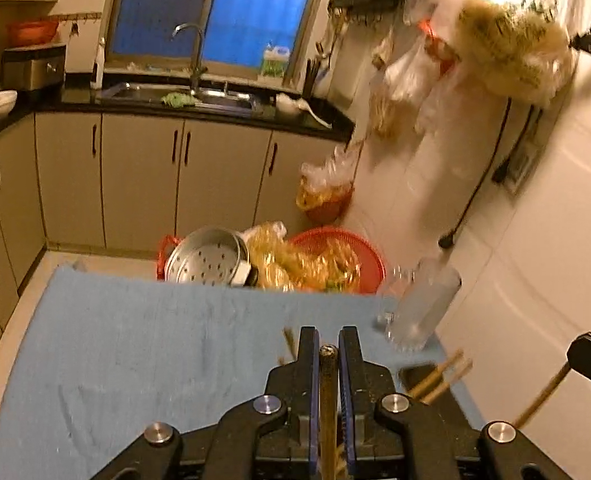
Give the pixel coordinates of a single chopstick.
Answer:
[325,458]

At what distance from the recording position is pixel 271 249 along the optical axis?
0.928 meters

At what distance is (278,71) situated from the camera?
1.772 m

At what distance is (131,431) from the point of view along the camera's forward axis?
1.097ft

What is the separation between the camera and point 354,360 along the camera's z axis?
10.0cm

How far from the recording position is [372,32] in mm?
1266

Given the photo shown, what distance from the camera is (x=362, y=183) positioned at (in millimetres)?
1309

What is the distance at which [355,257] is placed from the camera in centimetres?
103.5

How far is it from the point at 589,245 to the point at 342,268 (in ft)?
2.366

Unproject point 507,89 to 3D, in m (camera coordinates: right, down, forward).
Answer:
(0.368, -0.271, 0.487)

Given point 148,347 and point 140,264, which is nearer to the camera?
point 148,347

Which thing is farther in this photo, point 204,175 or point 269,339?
point 204,175

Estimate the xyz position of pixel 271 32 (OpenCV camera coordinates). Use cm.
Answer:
(-16.1, -119.0, 173.7)

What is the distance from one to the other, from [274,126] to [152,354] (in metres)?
1.140

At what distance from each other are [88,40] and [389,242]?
1.861m

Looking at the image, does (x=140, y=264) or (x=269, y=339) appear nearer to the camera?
(x=269, y=339)

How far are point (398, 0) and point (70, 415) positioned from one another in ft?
4.769

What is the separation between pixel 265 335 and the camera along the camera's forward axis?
525 mm
